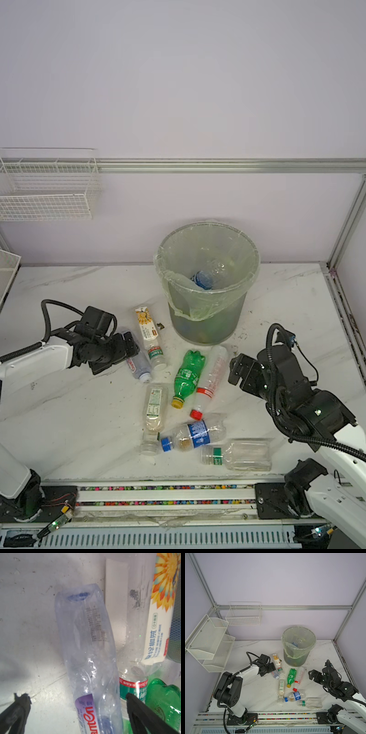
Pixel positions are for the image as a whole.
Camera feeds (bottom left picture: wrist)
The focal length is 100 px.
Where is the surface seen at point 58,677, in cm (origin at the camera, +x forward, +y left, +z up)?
(12.7, 4.1, -4.1)

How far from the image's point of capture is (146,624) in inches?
3.95

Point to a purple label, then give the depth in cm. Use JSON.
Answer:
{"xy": [85, 706], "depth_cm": 10.1}

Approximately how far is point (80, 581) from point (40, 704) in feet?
0.49

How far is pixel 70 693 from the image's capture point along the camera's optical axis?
5.49 inches

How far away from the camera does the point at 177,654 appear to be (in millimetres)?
199

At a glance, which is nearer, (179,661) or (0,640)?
(0,640)

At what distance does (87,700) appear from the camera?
100 mm

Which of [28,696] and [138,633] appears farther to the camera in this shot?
[138,633]

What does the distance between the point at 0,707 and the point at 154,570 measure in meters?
0.19

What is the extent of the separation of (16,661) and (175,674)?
0.35 meters

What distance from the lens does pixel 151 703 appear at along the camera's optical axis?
7.64 inches

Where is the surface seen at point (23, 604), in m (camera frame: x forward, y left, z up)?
(0.095, 0.067, 0.037)

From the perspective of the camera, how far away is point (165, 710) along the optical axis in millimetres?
179

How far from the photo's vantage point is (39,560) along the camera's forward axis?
0.315 feet

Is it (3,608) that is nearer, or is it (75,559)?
(3,608)

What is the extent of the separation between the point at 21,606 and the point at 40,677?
0.08m

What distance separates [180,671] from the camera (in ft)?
0.98
